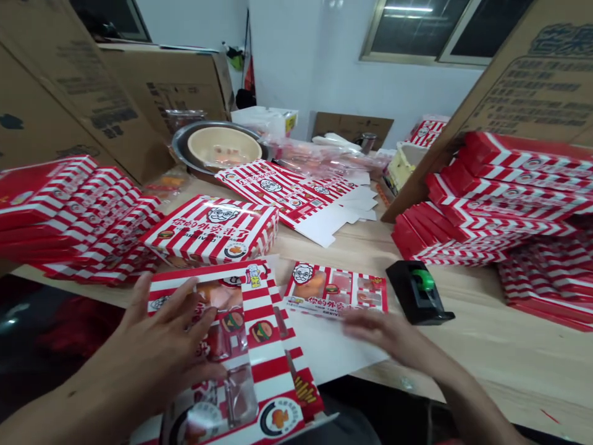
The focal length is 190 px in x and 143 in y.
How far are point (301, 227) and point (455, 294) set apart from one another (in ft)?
1.381

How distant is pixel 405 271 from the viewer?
41.6cm

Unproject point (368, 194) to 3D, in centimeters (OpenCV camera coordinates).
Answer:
(26.6, -13.7, 72.1)

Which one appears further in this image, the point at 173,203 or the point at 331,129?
the point at 331,129

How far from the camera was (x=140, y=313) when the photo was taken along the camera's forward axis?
175mm

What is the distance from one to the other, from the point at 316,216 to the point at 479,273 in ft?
1.513

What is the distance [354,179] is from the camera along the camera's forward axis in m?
0.776

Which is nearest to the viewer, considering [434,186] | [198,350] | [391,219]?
[198,350]

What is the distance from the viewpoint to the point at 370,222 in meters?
0.618

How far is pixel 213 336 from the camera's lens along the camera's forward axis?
8.59 inches

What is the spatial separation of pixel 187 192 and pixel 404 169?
0.686m

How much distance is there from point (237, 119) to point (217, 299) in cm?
95.3

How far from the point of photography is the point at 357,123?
1.711 m

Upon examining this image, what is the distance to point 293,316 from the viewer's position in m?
0.372

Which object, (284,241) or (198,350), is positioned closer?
(198,350)

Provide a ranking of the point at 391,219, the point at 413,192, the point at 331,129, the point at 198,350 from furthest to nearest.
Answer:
the point at 331,129 > the point at 391,219 > the point at 413,192 > the point at 198,350

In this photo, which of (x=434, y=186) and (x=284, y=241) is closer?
(x=434, y=186)

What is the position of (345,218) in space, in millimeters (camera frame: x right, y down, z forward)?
(154, -16, 607)

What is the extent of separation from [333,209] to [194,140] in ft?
2.184

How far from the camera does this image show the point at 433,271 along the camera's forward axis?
0.502m

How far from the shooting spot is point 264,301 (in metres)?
0.213

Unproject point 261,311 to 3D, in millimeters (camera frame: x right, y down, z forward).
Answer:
(-36, 121, 201)

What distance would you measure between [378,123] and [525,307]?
1.877 m
